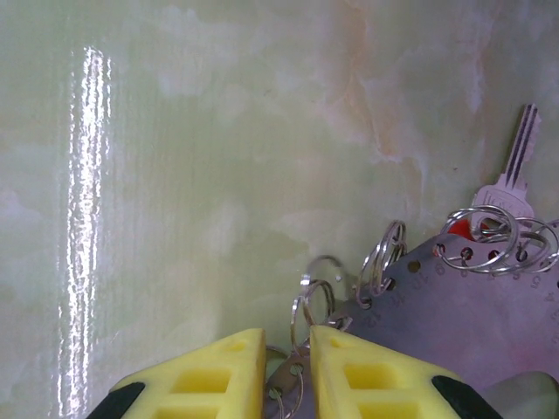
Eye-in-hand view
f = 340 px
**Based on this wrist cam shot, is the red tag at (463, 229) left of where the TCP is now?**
Nope

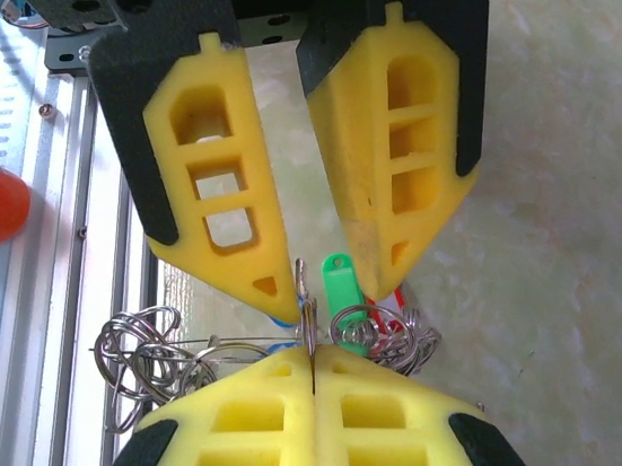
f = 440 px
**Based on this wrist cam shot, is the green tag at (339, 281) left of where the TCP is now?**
Nope

